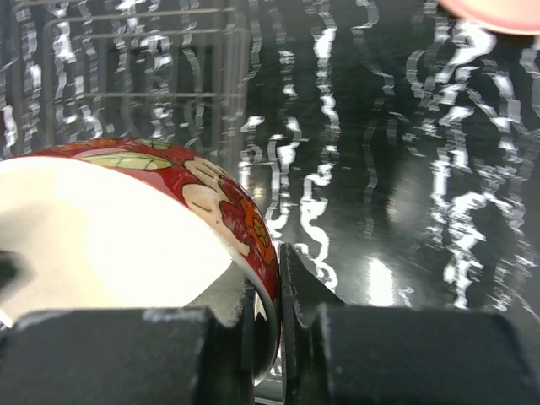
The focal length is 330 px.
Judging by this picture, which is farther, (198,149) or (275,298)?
(198,149)

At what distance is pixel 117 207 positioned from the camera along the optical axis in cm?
14.3

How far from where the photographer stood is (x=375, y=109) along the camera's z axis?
30.5 cm

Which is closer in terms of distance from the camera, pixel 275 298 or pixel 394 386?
pixel 394 386

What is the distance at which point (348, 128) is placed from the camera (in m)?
0.315

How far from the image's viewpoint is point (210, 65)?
1.142ft

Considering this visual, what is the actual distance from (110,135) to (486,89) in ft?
1.298

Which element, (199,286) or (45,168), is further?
(199,286)

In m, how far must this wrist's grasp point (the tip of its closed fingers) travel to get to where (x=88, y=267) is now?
0.083

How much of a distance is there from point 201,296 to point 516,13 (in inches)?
12.81

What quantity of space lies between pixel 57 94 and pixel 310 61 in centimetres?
32.3

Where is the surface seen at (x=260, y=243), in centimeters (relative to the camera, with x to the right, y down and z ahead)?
(-0.4, 1.2, 11.0)

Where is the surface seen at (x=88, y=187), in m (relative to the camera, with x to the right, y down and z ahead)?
(-0.076, -0.008, 0.134)

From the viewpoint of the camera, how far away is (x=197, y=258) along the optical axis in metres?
0.152

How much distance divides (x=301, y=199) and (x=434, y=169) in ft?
0.414

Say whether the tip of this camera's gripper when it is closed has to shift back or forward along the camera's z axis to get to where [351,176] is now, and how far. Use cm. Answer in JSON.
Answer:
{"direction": "forward", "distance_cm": 17.0}

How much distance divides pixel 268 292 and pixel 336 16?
11.62 inches

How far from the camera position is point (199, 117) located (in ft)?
1.178

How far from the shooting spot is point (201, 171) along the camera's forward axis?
0.111 meters

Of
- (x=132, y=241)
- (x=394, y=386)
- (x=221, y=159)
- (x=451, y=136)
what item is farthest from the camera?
(x=221, y=159)

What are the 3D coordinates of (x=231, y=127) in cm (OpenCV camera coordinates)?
(-4.4, -8.3, 35.0)

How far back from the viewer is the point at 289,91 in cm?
32.7

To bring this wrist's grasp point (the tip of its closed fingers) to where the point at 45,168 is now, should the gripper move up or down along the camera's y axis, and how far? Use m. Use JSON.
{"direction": "up", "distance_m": 0.030}

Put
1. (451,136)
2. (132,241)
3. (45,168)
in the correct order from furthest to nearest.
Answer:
(451,136) > (132,241) > (45,168)

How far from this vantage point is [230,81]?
0.343m

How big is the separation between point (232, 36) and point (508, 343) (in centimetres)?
36.4

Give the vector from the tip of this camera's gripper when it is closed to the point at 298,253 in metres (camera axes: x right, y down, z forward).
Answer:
(0.028, 0.030, 0.196)
